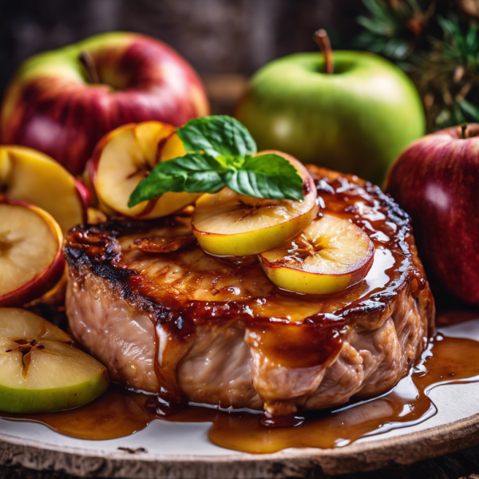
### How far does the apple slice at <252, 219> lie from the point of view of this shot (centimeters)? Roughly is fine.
28 centimeters

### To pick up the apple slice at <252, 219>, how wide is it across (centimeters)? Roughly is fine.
4 centimeters

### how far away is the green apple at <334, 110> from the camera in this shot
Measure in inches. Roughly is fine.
15 inches

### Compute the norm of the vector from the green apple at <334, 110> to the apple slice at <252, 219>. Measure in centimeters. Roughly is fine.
13 centimeters

